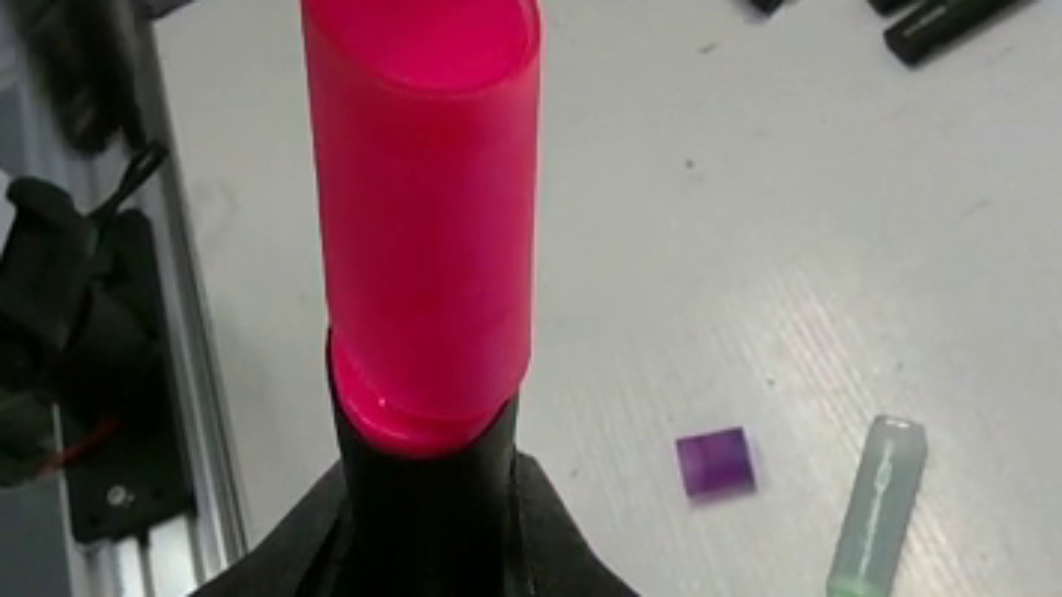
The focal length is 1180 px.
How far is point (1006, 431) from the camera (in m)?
0.489
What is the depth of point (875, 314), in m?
0.530
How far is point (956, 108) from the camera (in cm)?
56.0
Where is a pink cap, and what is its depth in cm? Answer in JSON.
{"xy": [419, 10], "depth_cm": 7.8}
